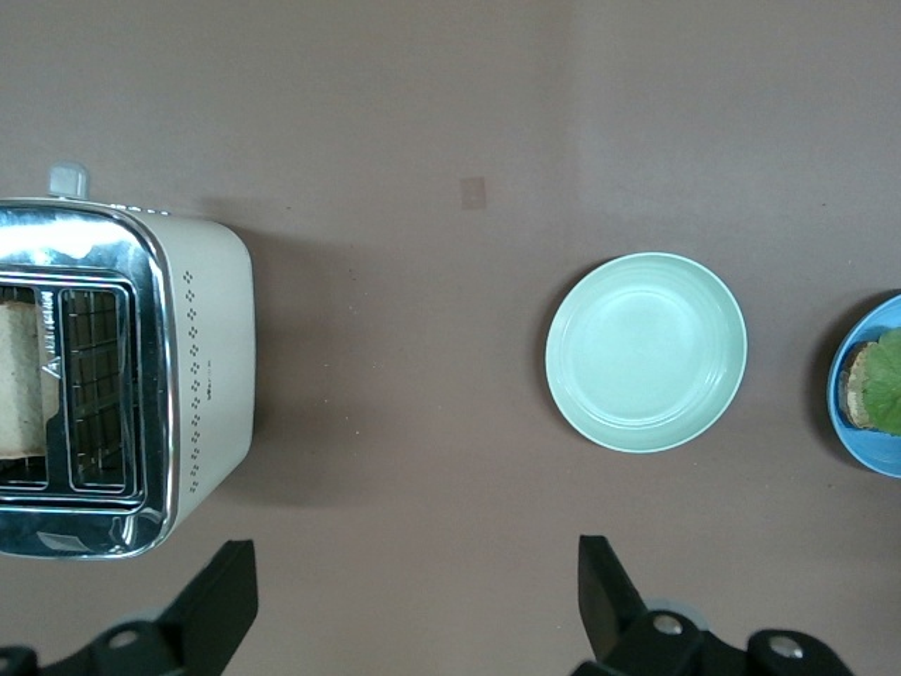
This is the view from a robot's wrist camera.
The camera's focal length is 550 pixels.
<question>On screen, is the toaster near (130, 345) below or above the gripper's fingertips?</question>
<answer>The toaster near (130, 345) appears above the gripper's fingertips in the photo.</answer>
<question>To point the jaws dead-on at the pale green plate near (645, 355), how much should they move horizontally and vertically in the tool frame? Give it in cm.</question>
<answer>20.1 cm to the right and 1.7 cm up, roughly.</answer>
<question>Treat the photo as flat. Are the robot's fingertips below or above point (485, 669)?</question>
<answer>The robot's fingertips appear above point (485, 669) in the photo.</answer>
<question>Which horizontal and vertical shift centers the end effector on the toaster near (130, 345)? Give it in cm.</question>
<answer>Jog 20.4 cm to the left and 4.4 cm up.</answer>
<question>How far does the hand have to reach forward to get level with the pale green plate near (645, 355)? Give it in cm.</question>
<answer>About 38.7 cm.</answer>
